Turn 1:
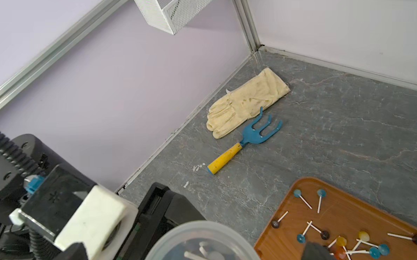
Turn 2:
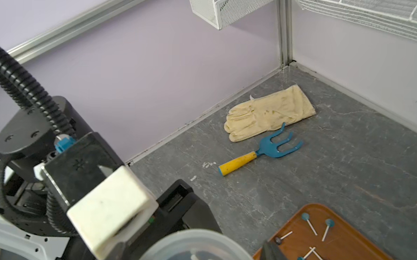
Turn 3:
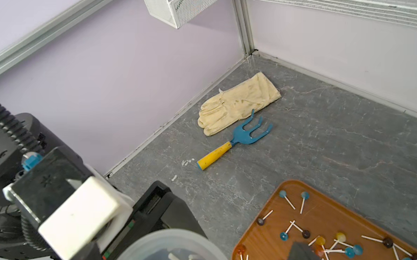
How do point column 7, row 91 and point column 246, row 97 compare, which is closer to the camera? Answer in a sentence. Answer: Point column 7, row 91 is closest.
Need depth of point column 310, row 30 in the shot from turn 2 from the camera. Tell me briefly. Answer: Roughly 0.720 m.
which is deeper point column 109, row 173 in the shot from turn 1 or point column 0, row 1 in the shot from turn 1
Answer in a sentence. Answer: Point column 109, row 173 in the shot from turn 1 sits farther back.
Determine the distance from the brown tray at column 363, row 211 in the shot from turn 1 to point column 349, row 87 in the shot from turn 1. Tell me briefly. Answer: Approximately 0.289 m.
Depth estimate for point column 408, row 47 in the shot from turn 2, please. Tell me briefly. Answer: Close to 0.516 m.
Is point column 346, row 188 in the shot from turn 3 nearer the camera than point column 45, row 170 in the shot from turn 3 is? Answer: Nope
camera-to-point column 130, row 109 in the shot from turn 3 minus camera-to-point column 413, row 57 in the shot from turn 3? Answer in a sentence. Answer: It's 0.197 m farther away.
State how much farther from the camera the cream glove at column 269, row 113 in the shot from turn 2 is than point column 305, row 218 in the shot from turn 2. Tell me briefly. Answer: 0.204 m farther.
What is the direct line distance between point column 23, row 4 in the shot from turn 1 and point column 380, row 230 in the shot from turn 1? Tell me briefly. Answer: Roughly 0.781 m in a straight line.
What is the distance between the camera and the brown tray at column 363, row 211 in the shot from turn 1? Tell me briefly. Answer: Estimated at 0.432 m.
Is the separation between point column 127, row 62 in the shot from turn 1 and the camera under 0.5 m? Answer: Nope
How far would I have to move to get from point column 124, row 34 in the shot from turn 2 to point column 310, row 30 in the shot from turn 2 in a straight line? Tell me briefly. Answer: Looks like 0.537 m.
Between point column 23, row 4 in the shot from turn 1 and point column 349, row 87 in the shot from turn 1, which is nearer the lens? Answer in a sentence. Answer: Point column 23, row 4 in the shot from turn 1 is closer to the camera.
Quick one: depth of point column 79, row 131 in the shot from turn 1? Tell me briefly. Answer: Roughly 0.616 m.
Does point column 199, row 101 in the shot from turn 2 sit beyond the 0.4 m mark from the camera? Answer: Yep
